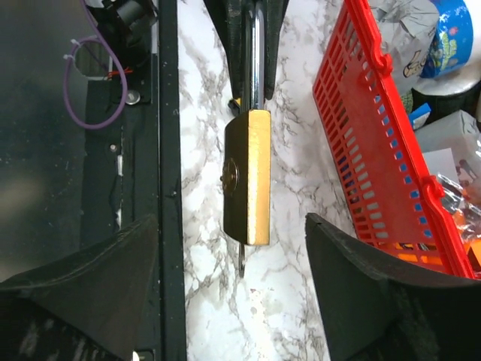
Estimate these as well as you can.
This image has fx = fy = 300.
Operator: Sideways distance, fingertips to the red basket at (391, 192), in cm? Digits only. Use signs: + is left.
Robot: -20.2
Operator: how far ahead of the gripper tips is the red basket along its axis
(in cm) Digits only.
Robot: 15.4
